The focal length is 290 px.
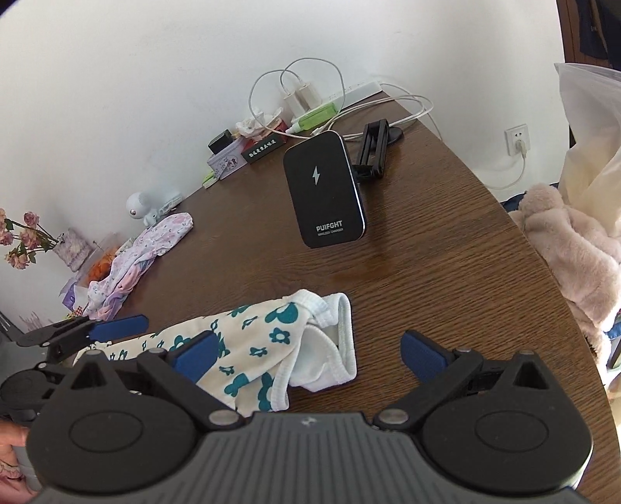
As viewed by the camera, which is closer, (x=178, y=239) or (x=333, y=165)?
(x=333, y=165)

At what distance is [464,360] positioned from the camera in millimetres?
79

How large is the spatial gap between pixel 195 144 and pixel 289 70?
0.328 metres

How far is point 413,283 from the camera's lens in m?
0.198

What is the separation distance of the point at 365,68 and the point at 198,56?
1.346 ft

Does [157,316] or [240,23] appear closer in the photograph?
[157,316]

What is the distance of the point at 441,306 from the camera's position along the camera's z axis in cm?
17.3

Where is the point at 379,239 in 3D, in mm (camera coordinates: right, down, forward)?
(60, -21, 247)

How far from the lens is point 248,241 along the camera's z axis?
37.6 centimetres

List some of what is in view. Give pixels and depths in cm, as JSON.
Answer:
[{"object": "stand", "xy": [326, 194], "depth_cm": 22.5}]

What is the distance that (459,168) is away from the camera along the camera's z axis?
0.825 feet

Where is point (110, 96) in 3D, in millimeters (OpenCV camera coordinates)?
(-579, -482, 587)

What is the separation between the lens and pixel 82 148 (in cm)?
68.8

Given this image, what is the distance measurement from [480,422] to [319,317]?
0.122m

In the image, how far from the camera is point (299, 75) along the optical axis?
0.581 m

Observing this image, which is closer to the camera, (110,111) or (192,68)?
(192,68)

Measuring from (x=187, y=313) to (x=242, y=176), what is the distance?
37.0 centimetres

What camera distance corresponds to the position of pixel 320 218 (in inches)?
9.26
